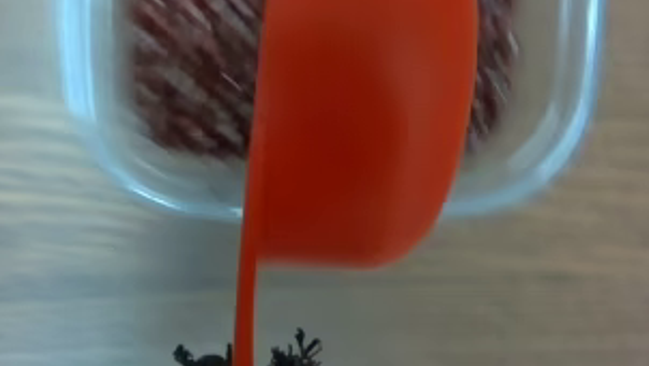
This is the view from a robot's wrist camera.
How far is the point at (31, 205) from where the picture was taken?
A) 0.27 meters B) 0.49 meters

A

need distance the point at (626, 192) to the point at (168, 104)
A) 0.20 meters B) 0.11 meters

A

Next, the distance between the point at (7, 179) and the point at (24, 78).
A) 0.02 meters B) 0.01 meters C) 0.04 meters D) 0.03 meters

C

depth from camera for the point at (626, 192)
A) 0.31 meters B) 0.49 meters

A

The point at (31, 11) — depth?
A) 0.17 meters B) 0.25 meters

B

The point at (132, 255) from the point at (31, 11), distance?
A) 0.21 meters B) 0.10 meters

B

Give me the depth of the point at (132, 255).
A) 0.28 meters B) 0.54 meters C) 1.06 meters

A

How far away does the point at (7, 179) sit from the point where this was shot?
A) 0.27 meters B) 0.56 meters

A

